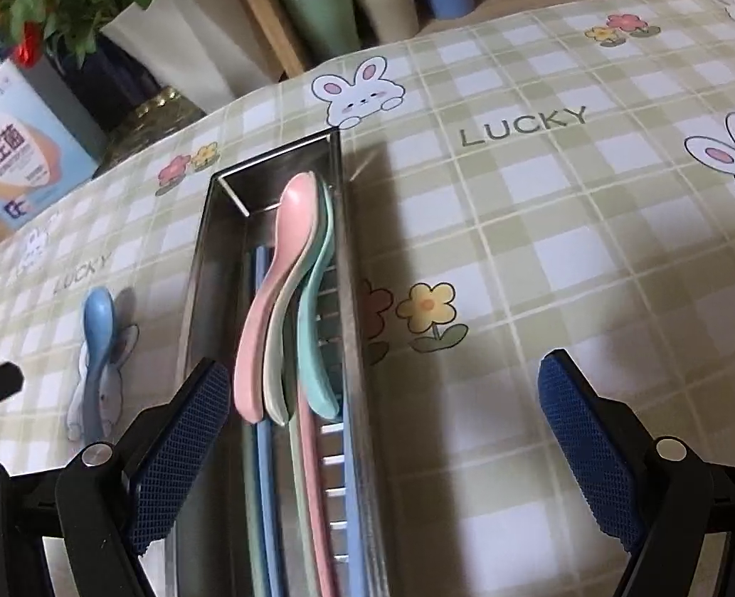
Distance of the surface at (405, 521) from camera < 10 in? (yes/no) yes
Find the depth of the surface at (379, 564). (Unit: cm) 12.8 cm or so.
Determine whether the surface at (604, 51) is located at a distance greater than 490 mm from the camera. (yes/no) no
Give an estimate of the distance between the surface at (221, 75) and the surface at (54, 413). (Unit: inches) It comes to 14.5 in.
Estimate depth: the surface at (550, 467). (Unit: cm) It's 15.9 cm away.
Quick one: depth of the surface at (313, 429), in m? 0.204 m, roughly.
